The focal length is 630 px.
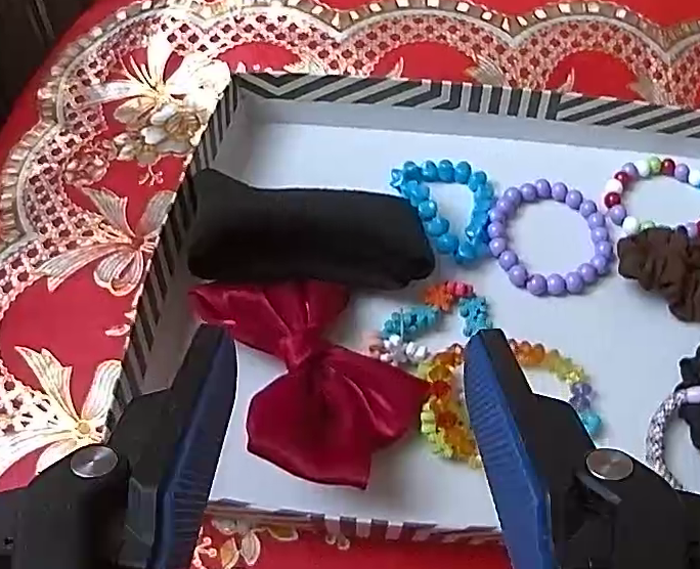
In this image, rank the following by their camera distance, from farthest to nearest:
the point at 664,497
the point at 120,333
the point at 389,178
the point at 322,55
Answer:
the point at 322,55, the point at 389,178, the point at 120,333, the point at 664,497

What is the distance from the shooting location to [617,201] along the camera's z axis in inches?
12.24

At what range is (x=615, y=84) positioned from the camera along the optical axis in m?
0.36

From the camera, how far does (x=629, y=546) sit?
67mm

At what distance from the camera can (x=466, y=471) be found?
24.1cm

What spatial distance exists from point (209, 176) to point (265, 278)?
54mm

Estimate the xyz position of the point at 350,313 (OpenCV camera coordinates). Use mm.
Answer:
(0, 13, 283)

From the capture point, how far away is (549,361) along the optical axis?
0.26 meters

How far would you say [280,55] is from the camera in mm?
366

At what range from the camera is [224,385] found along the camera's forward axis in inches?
4.38

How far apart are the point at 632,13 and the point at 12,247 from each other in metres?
0.41

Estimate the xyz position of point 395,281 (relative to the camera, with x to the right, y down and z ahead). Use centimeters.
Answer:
(2.0, -0.1, 27.3)

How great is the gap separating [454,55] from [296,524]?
0.913 feet

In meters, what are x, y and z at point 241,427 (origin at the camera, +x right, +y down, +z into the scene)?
(-0.044, 0.059, 0.252)

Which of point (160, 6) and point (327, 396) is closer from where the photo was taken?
point (327, 396)

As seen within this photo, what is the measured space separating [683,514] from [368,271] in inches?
8.19

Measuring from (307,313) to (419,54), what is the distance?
0.616 ft

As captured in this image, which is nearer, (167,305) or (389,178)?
(167,305)

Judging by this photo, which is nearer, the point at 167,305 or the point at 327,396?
the point at 327,396

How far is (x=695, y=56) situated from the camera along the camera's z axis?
36.0 centimetres

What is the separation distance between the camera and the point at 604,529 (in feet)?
0.24

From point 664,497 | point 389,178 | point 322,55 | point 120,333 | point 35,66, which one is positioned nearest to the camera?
point 664,497

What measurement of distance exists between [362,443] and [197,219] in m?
0.11
